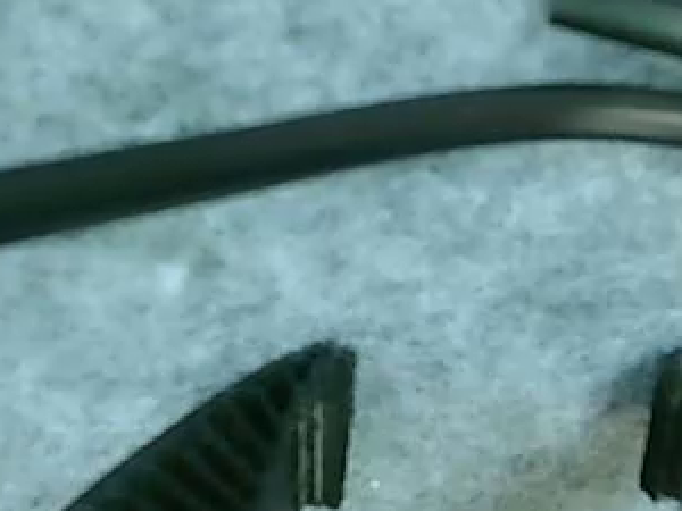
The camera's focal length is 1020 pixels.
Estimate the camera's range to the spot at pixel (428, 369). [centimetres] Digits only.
17.2

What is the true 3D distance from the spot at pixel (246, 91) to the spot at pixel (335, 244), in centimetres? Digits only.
2.7

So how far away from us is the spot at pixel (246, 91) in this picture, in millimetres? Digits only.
151

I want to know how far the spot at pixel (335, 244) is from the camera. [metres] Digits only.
0.159

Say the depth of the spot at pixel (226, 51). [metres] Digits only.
0.148

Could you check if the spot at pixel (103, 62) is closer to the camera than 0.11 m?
No

